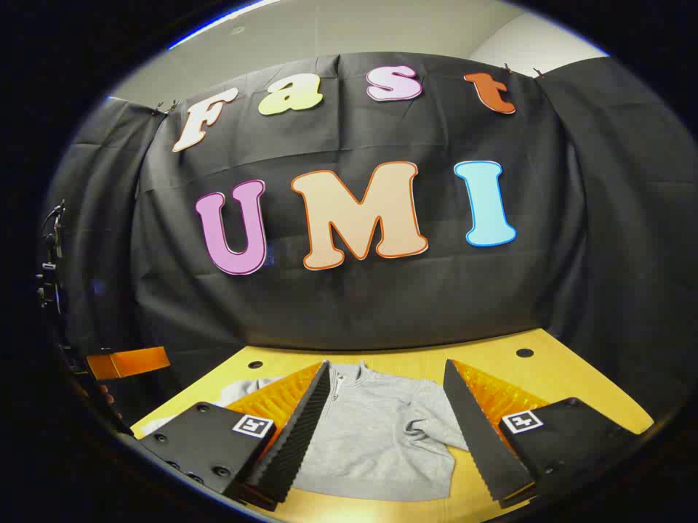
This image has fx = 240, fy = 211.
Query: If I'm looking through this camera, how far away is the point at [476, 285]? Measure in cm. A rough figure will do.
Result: 62
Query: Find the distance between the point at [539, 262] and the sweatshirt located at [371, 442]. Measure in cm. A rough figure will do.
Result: 76
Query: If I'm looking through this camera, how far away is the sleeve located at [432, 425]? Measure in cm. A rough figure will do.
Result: 31
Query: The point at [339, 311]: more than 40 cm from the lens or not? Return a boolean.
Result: true
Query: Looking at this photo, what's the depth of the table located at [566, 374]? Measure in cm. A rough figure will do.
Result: 31
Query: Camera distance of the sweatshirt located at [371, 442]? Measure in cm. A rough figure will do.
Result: 29
